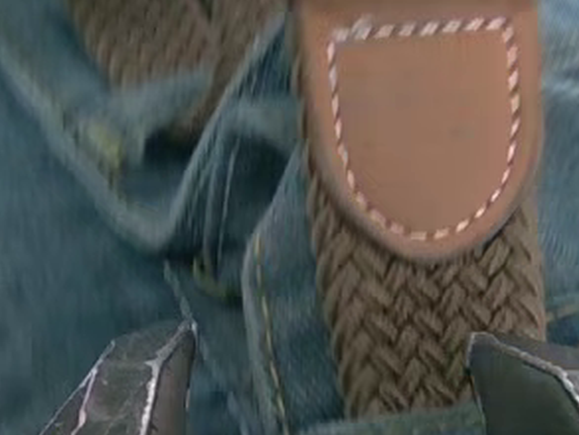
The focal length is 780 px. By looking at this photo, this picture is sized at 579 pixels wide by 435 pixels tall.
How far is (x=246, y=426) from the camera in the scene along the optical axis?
10.9 centimetres

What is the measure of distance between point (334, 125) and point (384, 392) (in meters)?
0.04

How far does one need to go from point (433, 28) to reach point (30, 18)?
8.8 cm

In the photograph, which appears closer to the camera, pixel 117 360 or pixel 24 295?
pixel 117 360

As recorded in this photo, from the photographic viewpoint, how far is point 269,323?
0.11 metres

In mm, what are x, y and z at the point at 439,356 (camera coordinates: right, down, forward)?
(19, 18, 99)

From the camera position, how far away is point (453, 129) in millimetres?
108

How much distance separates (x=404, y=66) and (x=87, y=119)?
64 mm

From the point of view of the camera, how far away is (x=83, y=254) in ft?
0.43

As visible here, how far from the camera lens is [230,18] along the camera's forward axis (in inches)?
5.72

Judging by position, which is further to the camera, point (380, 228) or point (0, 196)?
point (0, 196)

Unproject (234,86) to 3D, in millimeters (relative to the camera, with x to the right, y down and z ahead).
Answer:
(-9, -21, 125)

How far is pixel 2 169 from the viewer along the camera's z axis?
14.0 centimetres

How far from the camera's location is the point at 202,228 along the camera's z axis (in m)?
0.13

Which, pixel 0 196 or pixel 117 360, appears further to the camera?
pixel 0 196

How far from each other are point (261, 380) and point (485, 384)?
3.1cm

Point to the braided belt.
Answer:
(412, 311)

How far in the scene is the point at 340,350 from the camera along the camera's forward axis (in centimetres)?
10.2
